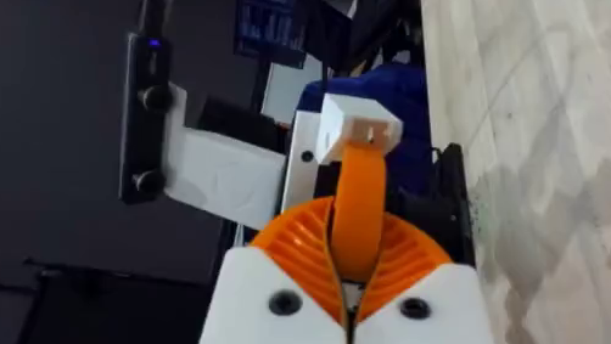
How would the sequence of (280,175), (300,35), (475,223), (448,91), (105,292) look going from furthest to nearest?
1. (300,35)
2. (105,292)
3. (448,91)
4. (475,223)
5. (280,175)

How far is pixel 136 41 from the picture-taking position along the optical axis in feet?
1.03

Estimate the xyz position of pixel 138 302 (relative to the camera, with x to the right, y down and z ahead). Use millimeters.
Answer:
(-742, 581, 2028)

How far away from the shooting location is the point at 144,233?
2519mm

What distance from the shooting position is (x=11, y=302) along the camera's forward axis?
2.31 meters

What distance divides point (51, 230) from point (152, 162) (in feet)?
8.02

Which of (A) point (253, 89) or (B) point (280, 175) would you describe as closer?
(B) point (280, 175)

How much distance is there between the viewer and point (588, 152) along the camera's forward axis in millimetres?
299

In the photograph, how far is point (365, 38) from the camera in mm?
1136

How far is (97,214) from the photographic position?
8.202 ft

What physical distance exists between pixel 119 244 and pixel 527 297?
2.46 meters

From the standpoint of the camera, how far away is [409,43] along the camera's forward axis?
167.9 centimetres

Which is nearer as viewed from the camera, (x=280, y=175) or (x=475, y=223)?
(x=280, y=175)

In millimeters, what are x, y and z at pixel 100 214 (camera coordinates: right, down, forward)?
(-1110, 233, 2501)

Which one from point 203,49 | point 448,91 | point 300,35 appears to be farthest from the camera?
point 203,49

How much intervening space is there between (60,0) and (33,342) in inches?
77.61

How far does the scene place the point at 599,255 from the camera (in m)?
0.27

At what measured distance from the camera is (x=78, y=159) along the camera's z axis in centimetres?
255.6

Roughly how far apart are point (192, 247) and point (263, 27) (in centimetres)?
126.1

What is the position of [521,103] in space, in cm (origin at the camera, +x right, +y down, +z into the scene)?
(19.7, -6.3, 39.5)

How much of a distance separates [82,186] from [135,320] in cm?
91.0

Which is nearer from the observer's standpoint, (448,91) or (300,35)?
(448,91)

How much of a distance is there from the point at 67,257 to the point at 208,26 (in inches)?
70.86
